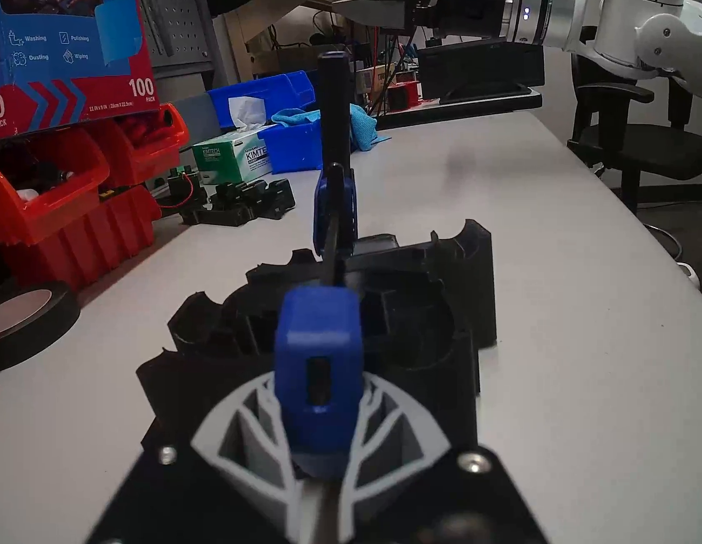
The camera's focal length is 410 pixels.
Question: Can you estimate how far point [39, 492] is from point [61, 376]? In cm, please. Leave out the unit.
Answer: 10.7

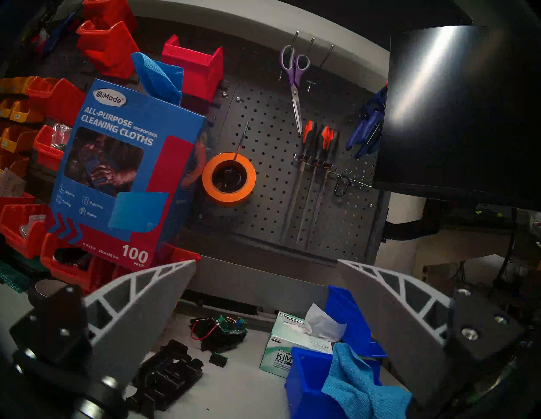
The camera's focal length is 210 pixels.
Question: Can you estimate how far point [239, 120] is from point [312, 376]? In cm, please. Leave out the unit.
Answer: 55.6

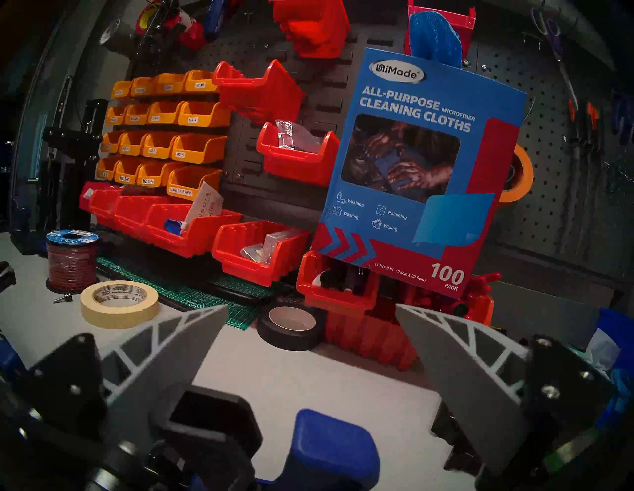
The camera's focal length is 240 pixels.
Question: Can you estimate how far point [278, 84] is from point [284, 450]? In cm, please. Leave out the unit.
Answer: 47.8

